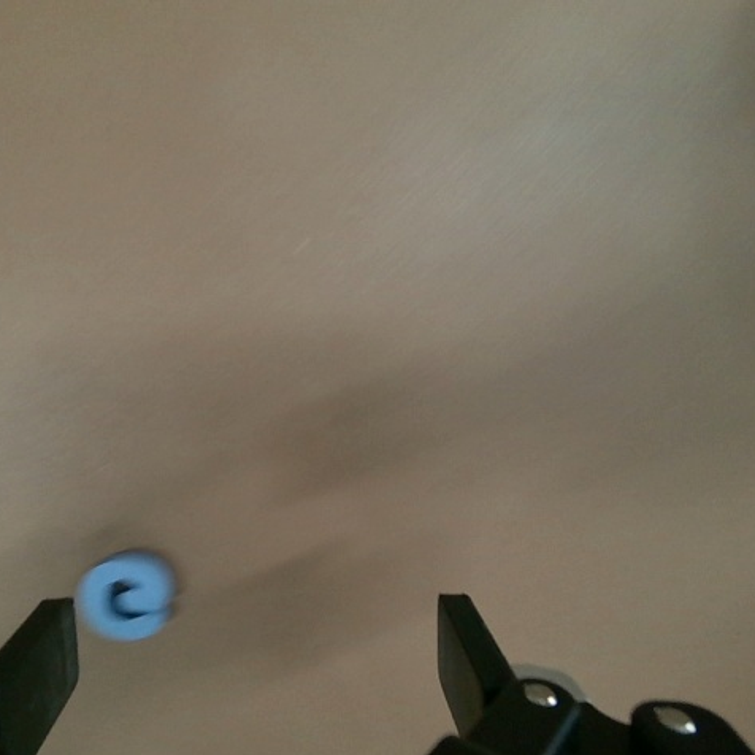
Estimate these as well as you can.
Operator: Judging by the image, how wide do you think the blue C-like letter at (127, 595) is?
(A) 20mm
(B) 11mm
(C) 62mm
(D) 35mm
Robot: D
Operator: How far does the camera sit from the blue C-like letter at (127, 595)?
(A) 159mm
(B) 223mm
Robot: B
